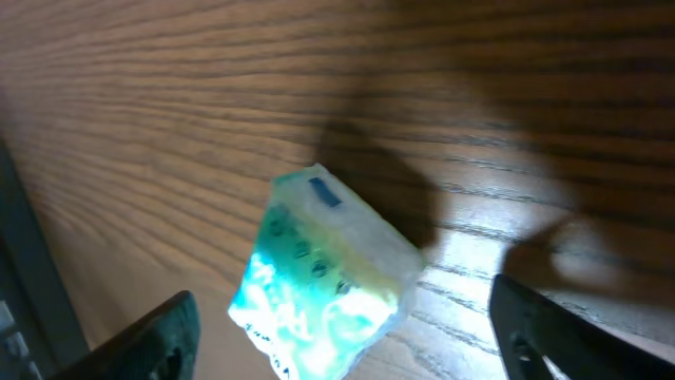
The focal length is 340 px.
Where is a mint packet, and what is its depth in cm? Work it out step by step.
Pixel: (322, 299)
Edges: (260, 226), (374, 340)
Span in the image = √((374 - 260)² + (340 - 226)²) = 161 px
Real span ≈ 4.5 cm
Distance = focal length · real span / span in the image = 340 · 4.5 / 161 = 9.5 cm
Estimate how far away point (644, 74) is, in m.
0.069
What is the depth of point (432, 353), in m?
0.121
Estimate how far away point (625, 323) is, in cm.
8.5
